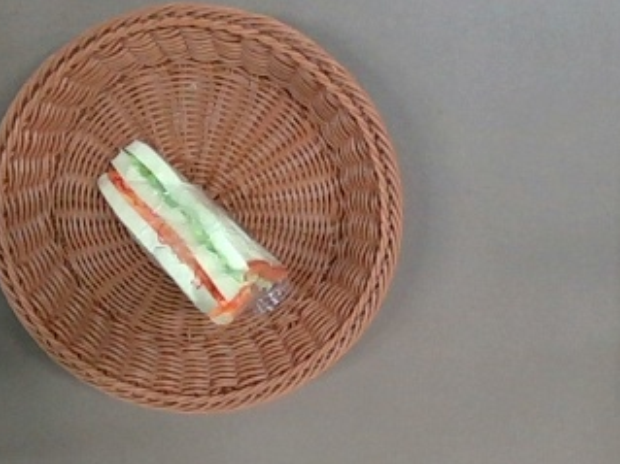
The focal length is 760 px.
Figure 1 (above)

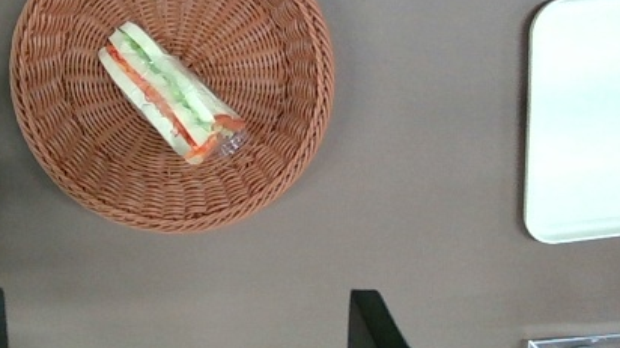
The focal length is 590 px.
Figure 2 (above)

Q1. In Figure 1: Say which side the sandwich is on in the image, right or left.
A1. left

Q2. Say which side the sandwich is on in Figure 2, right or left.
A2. left

